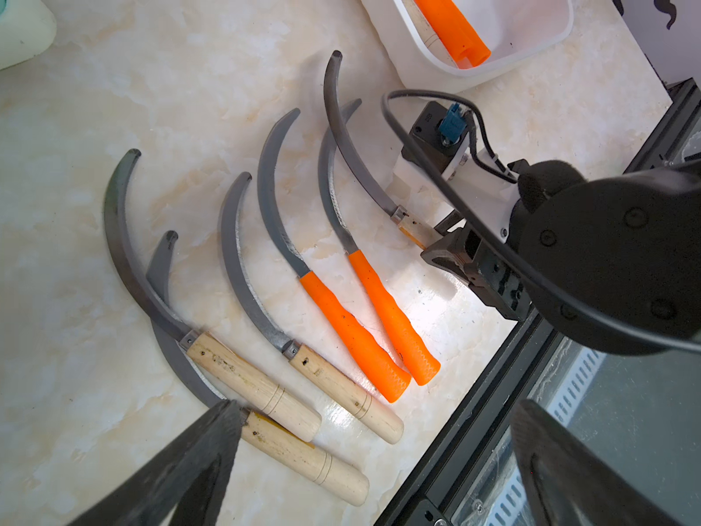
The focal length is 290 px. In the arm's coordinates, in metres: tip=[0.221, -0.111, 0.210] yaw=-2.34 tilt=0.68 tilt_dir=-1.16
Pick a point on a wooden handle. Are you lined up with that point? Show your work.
Wooden handle: pixel (209, 353)
Where the gripper would land if lowered straight down: (311, 340)
Error right in the picture: about -0.084 m
Error up in the picture: about -0.004 m
Picture right, in the arm's axes = (cos(yaw), sin(yaw)) = (cos(-2.34), sin(-2.34)) = (-0.696, -0.718)
Picture up, in the arm's axes = (-sin(yaw), cos(yaw)) = (0.718, -0.696)
Move = error right * picture right + error up * picture up = -0.084 * (-0.696, -0.718) + (-0.004) * (0.718, -0.696) = (0.056, 0.063) m
New position = tip + move = (0.221, -0.111) + (0.056, 0.063) = (0.277, -0.048) m
Length of the move = sqrt(0.056^2 + 0.063^2) = 0.084 m
Lined up (within 0.02 m)? 0.084 >= 0.02, so no
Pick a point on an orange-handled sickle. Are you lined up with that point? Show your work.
Orange-handled sickle: pixel (390, 378)
Where the gripper would land if lowered straight down: (311, 340)
Error right in the picture: about 0.074 m
Error up in the picture: about -0.036 m
Picture right, in the arm's axes = (cos(yaw), sin(yaw)) = (cos(-2.34), sin(-2.34)) = (-0.696, -0.718)
Picture up, in the arm's axes = (-sin(yaw), cos(yaw)) = (0.718, -0.696)
Move = error right * picture right + error up * picture up = 0.074 * (-0.696, -0.718) + (-0.036) * (0.718, -0.696) = (-0.077, -0.028) m
New position = tip + move = (0.221, -0.111) + (-0.077, -0.028) = (0.144, -0.139) m
Length of the move = sqrt((-0.077)^2 + (-0.028)^2) = 0.082 m
Lined up (within 0.02 m)? 0.082 >= 0.02, so no
